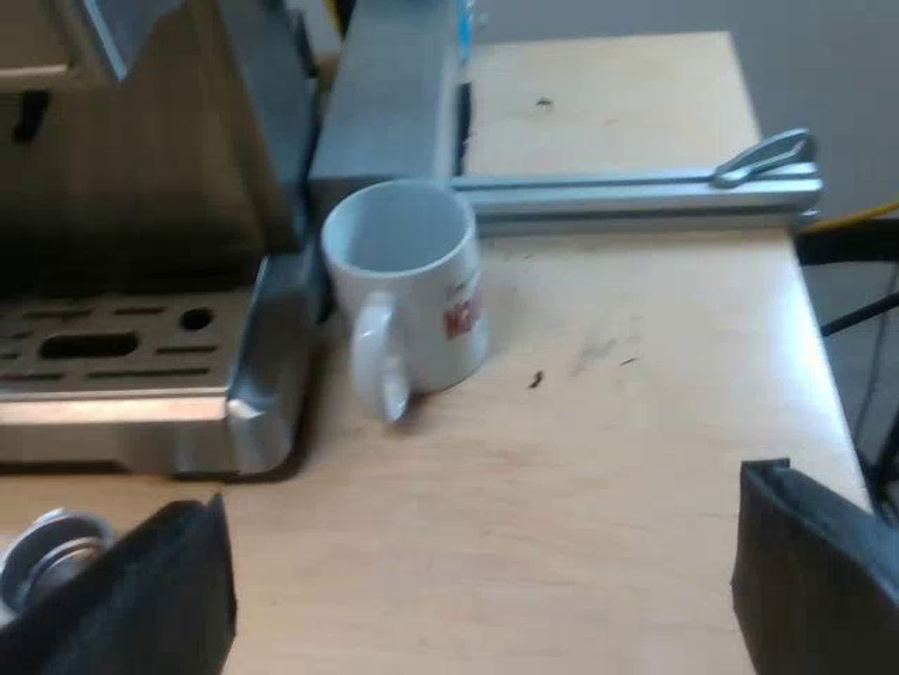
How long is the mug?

Approx. 122 millimetres

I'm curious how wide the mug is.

Approx. 76 millimetres

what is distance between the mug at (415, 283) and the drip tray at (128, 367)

Approx. 160 millimetres

